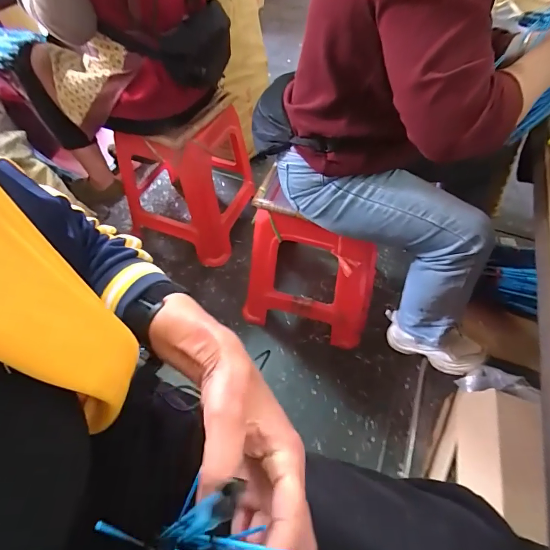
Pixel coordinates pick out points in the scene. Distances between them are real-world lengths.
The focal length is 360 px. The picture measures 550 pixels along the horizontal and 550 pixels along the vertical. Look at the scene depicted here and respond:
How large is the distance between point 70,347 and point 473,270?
2.229 feet

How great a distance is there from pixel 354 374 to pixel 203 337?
0.921 m

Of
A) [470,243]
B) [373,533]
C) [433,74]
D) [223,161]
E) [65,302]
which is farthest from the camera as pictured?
[223,161]

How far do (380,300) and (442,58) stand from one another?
1.020m

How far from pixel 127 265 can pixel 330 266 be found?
1.085m

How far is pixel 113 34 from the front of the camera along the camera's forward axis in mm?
758

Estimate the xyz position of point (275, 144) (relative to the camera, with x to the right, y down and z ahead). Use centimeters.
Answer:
(0.2, -26.4, 71.8)

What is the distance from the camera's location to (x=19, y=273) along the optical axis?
18.6cm

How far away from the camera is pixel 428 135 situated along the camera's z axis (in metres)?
0.439

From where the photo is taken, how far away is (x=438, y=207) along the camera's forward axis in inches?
25.53

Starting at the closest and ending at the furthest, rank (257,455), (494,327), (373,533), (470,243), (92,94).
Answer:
1. (257,455)
2. (373,533)
3. (470,243)
4. (92,94)
5. (494,327)

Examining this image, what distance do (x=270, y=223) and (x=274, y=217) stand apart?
0.79 inches

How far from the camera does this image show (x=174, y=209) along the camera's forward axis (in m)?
1.539

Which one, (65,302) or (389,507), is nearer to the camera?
(65,302)

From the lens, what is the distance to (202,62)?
845 mm

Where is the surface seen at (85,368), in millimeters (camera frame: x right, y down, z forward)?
(-110, 53, 223)

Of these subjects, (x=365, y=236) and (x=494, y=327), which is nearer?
(x=365, y=236)

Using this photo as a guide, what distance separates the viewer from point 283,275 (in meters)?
1.414

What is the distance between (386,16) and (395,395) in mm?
977

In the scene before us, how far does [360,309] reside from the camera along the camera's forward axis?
3.379 feet

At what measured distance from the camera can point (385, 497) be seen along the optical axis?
350mm

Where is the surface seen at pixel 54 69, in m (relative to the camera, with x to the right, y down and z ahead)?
(-0.568, -0.534, 0.947)

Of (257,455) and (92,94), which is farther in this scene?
(92,94)
